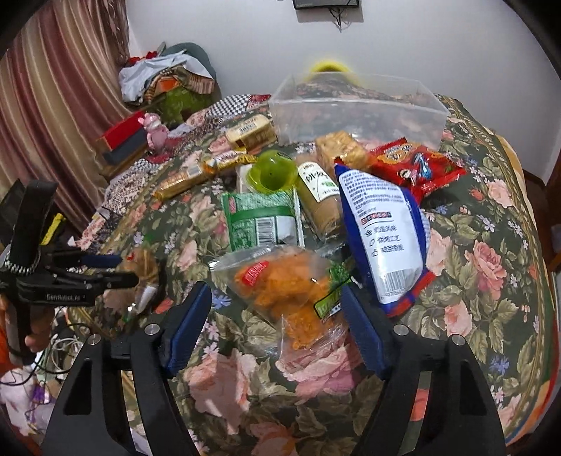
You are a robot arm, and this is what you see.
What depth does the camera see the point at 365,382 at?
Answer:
10.1cm
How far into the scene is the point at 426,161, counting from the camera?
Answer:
16.9cm
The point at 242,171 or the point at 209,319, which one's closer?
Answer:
The point at 209,319
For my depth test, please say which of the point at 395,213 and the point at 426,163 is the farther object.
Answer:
The point at 426,163
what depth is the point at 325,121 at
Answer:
26.0cm
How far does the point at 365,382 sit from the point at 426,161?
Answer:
20.1cm
